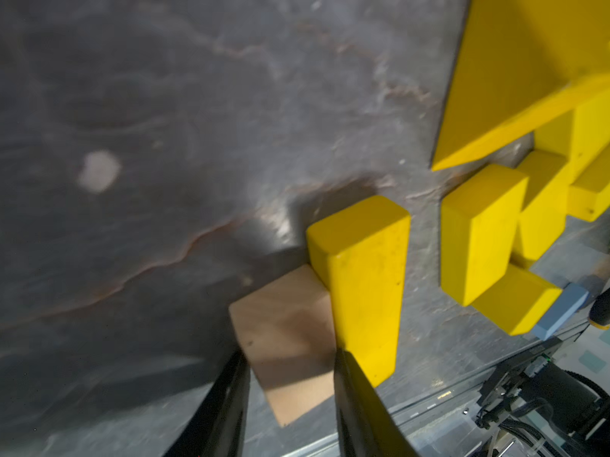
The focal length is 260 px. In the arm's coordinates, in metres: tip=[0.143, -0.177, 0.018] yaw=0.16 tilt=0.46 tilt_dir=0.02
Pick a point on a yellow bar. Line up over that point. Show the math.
Yellow bar: pixel (362, 284)
Going straight down, the gripper lands at: (288, 366)
Error right in the image ≈ 0.022 m
Error up in the image ≈ 0.036 m
Image right, in the arm's axes = (cos(yaw), sin(yaw)) = (cos(0.16), sin(0.16)) = (0.987, 0.159)
Image up, in the arm's axes = (-sin(yaw), cos(yaw)) = (-0.159, 0.987)
Move = error right × image right + error up × image up = 0.022 × (0.987, 0.159) + 0.036 × (-0.159, 0.987) = (0.016, 0.039) m
New position = tip + move = (0.143, -0.177) + (0.016, 0.039) = (0.159, -0.138) m
Length of the move = √(0.016² + 0.039²) = 0.042 m
Lined up before the move (within 0.02 m)? 0.042 ≥ 0.02, so no
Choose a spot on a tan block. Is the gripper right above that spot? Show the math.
Tan block: pixel (284, 339)
Going straight down, the gripper lands at: (288, 366)
Error right in the image ≈ -0.003 m
Error up in the image ≈ 0.023 m
Image right, in the arm's axes = (cos(yaw), sin(yaw)) = (cos(0.16), sin(0.16)) = (0.987, 0.159)
Image up, in the arm's axes = (-sin(yaw), cos(yaw)) = (-0.159, 0.987)
Move = error right × image right + error up × image up = -0.003 × (0.987, 0.159) + 0.023 × (-0.159, 0.987) = (-0.007, 0.022) m
New position = tip + move = (0.143, -0.177) + (-0.007, 0.022) = (0.136, -0.155) m
Length of the move = √((-0.007)² + 0.022²) = 0.023 m
Lined up (within 0.02 m)? 0.023 ≥ 0.02, so no
